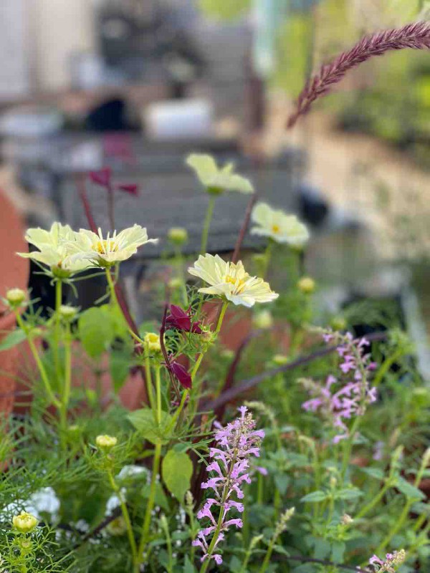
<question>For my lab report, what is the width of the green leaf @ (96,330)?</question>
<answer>1.2 inches</answer>
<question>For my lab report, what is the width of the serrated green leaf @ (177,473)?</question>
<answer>0.8 inches</answer>
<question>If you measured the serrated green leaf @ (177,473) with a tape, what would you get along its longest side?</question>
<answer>1.5 inches</answer>
